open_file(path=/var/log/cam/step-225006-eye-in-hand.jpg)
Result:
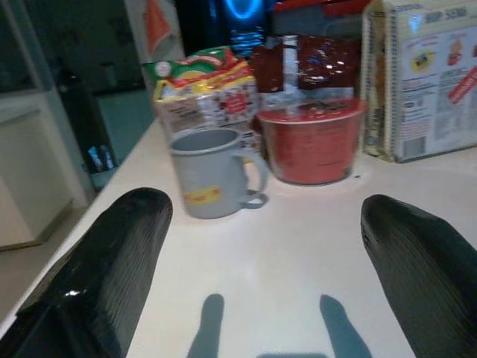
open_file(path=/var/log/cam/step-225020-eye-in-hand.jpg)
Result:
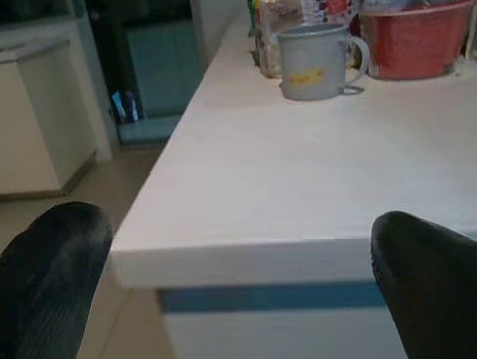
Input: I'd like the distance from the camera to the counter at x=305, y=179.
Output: 330 millimetres.
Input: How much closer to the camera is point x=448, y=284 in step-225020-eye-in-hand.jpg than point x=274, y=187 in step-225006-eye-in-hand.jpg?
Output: 301 millimetres.
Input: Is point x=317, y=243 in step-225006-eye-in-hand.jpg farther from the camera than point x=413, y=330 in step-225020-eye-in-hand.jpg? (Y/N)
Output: Y.
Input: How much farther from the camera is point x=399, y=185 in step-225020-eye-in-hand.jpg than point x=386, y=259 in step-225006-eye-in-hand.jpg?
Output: 219 millimetres.
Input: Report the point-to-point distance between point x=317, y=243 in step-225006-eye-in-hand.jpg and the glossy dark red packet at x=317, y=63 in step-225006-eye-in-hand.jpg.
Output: 256 millimetres.
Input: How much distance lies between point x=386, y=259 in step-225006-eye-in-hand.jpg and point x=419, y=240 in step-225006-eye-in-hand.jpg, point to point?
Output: 16 millimetres.
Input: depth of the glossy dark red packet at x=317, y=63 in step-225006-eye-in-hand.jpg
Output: 405 millimetres.
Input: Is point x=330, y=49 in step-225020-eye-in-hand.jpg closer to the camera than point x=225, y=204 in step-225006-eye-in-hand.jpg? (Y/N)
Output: N.
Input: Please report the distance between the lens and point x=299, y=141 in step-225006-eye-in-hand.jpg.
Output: 339 millimetres.
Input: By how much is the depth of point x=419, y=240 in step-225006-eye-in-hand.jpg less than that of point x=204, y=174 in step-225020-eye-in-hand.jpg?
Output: 292 millimetres.
